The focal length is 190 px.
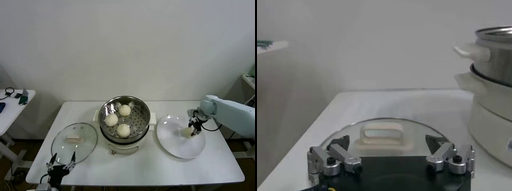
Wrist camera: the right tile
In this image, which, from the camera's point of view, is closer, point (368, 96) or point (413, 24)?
point (413, 24)

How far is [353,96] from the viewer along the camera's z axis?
2.217 feet

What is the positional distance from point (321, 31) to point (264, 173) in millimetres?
759

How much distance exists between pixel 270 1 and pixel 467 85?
681mm

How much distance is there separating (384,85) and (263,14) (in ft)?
1.62

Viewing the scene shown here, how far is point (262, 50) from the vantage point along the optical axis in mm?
470

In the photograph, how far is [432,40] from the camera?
0.63m

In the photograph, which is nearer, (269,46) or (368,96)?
(269,46)

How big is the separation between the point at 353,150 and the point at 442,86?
435 mm

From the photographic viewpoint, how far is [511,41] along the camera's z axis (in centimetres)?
27.4

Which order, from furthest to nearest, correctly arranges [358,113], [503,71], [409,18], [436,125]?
[409,18]
[358,113]
[436,125]
[503,71]

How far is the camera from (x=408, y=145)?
36.3 centimetres

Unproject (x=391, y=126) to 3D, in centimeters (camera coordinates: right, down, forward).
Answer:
(1.2, 5.7, 34.9)

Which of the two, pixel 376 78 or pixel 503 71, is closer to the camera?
pixel 503 71

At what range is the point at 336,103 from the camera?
2.050 ft

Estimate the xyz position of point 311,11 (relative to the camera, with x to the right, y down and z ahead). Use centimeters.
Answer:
(-24.7, -28.6, 63.0)

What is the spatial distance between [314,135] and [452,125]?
13.38 inches

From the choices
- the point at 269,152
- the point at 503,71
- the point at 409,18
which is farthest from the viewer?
the point at 269,152

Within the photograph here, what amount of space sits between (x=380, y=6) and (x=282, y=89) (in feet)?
1.61

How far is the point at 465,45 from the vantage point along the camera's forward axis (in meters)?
0.37

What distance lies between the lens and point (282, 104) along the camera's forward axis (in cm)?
76.6

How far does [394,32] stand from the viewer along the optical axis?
2.081ft

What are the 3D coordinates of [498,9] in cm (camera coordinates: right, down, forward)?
(34.7, -26.3, 58.1)
